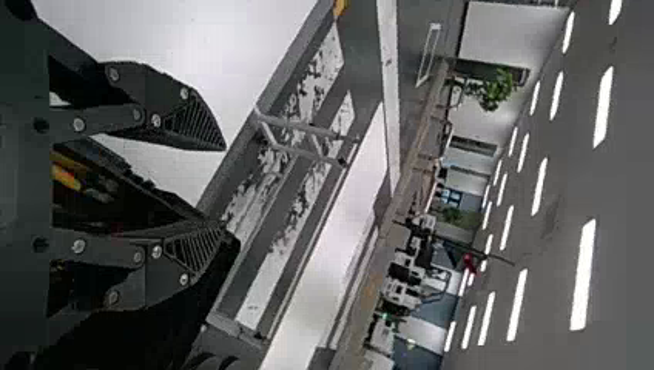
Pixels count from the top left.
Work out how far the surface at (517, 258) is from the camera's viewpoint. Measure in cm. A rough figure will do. About 658 centimeters.
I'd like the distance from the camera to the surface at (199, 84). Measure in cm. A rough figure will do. 50 centimeters or so.
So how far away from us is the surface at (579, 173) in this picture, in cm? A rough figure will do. Its depth is about 476 centimeters.
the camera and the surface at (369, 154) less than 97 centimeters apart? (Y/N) N.
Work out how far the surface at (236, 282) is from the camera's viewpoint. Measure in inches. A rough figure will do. I'd estimate 87 inches.
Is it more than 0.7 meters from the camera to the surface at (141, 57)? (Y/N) N.
